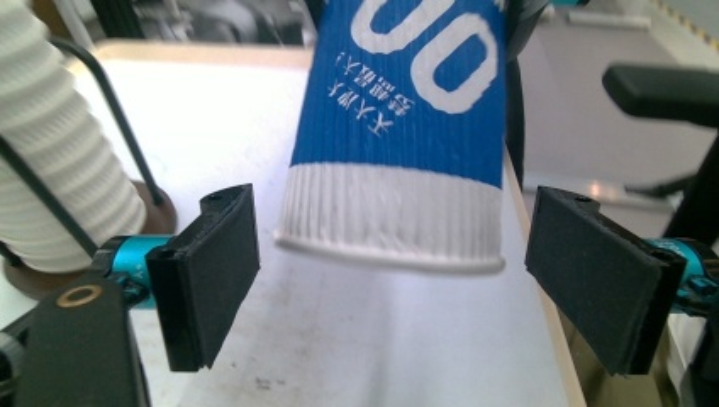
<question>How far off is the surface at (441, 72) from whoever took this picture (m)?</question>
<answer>0.097 meters</answer>
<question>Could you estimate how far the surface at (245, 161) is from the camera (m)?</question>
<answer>0.336 meters</answer>
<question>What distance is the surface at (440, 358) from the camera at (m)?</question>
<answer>0.209 meters</answer>
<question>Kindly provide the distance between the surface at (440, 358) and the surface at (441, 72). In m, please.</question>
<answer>0.168 meters</answer>
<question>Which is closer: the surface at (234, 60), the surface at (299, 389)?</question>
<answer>the surface at (299, 389)</answer>
